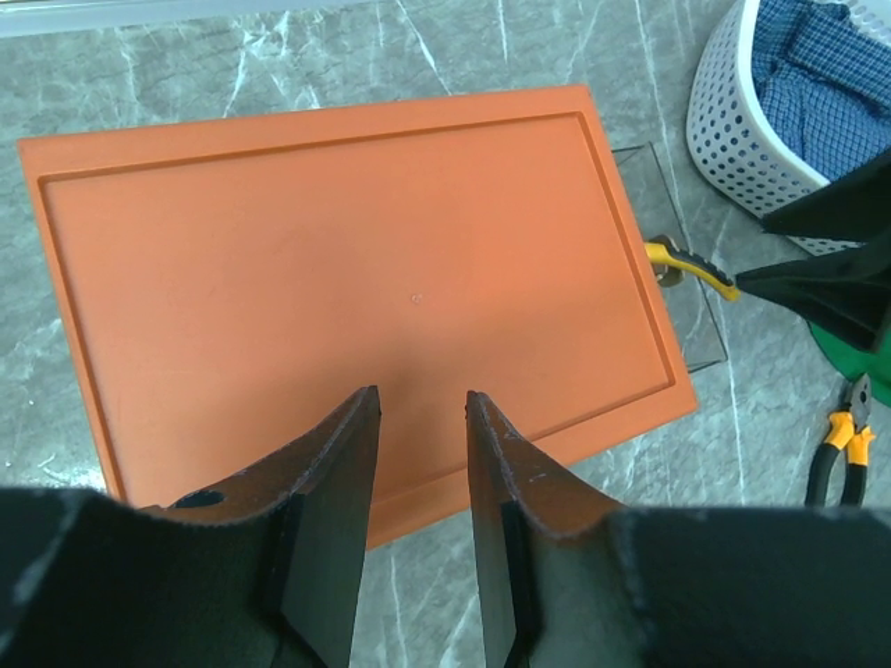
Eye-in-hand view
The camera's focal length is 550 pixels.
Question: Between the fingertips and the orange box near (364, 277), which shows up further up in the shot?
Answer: the orange box near (364, 277)

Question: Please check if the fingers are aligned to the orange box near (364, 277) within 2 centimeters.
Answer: no

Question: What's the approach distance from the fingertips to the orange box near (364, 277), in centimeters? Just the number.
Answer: 6.7

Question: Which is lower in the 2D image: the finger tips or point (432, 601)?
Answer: point (432, 601)

